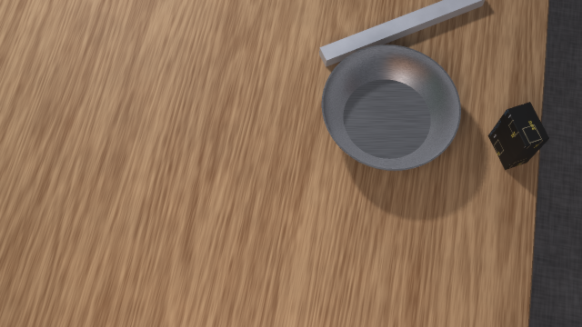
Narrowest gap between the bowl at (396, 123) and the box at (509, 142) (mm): 46
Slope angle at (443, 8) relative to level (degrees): 1
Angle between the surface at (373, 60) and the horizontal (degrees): 53
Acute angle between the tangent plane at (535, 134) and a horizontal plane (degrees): 0
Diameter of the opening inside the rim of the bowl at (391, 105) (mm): 170
